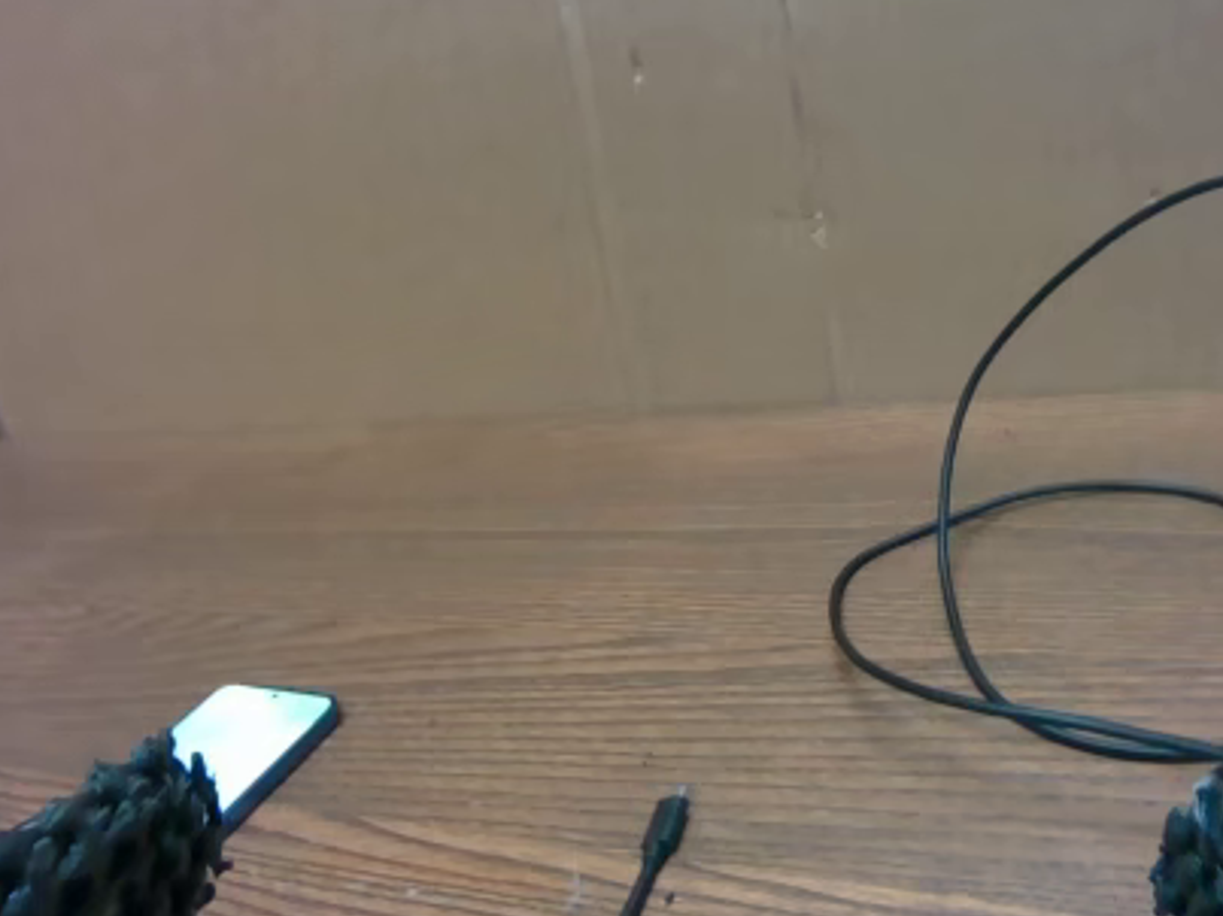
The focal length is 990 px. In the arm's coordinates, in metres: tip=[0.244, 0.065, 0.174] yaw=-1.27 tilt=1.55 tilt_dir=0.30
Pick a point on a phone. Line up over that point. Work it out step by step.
Phone: at (256, 729)
Where the gripper would land: below the image
Error right in the image ≈ -0.241 m
Error up in the image ≈ 0.264 m
Image right, in the arm's axes = (cos(yaw), sin(yaw)) = (cos(-1.27), sin(-1.27)) = (0.296, -0.955)
Image up, in the arm's axes = (-sin(yaw), cos(yaw)) = (0.955, 0.296)
Move = error right * image right + error up * image up = -0.241 * (0.296, -0.955) + 0.264 * (0.955, 0.296) = (0.181, 0.308) m
Goal = tip + move = (0.244, 0.065) + (0.181, 0.308) = (0.425, 0.373) m
Length of the move = sqrt(0.181^2 + 0.308^2) = 0.357 m
Already lined up (within 0.02 m)? 0.357 >= 0.02, so no
